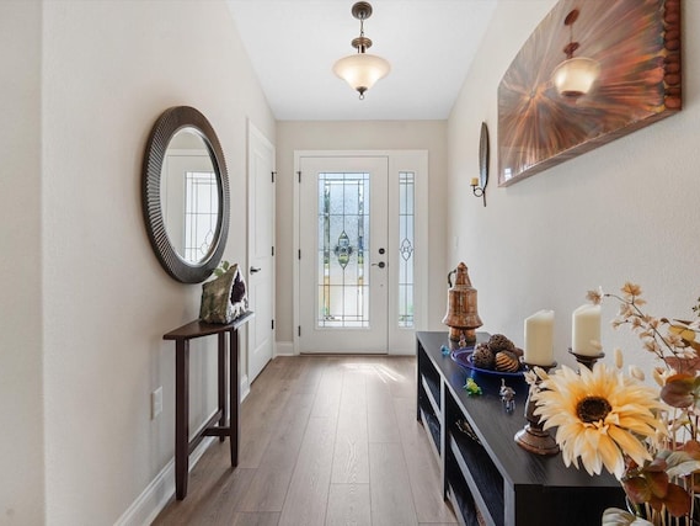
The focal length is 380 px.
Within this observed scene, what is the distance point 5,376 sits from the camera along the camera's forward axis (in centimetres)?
111

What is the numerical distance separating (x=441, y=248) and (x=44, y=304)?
338 centimetres

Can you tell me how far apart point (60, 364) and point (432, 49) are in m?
2.97

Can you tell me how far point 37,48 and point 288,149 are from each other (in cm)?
293

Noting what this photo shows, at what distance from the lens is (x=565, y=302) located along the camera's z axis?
1.45 m

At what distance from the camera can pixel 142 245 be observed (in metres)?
1.57

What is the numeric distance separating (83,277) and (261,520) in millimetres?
1170

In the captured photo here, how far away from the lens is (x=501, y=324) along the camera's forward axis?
7.15 ft

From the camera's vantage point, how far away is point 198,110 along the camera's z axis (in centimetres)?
210

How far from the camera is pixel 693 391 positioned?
46cm

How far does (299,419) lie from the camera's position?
2.47 metres

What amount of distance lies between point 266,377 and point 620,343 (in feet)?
9.17

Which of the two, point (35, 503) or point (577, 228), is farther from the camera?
point (577, 228)

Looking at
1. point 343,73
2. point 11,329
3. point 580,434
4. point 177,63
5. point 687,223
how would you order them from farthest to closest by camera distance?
1. point 343,73
2. point 177,63
3. point 11,329
4. point 687,223
5. point 580,434

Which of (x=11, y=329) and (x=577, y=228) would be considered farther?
(x=577, y=228)

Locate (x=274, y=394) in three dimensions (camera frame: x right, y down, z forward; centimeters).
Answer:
(-57, 101, 290)

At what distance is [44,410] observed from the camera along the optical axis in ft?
3.65

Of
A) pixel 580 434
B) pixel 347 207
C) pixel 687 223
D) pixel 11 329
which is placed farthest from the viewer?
pixel 347 207

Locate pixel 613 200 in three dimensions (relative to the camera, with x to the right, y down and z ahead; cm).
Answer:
(83, -20, 116)

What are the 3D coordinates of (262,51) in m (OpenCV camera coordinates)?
(-0.68, -1.65, 2.94)

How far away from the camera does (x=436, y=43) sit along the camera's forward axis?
2.78 metres

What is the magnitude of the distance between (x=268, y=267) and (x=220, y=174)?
1.52 metres
